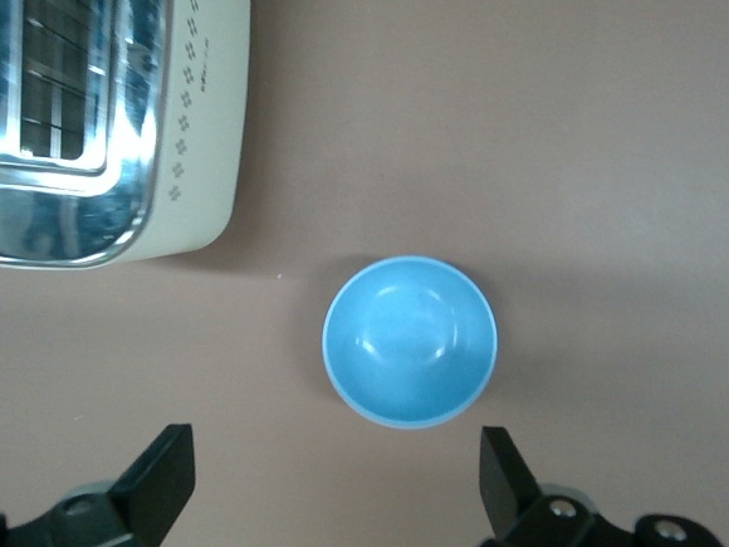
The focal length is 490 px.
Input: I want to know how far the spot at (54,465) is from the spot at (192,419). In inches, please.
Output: 5.5 inches.
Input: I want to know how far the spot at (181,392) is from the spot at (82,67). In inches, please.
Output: 10.9 inches.
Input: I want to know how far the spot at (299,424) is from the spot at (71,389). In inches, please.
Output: 8.3 inches.
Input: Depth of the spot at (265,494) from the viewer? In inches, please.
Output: 17.8 inches.
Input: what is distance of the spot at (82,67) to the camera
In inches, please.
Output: 11.3 inches.
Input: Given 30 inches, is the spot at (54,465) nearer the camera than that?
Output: Yep.
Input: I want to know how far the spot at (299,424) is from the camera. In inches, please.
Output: 17.5 inches.
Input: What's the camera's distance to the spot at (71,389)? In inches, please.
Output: 17.4 inches.
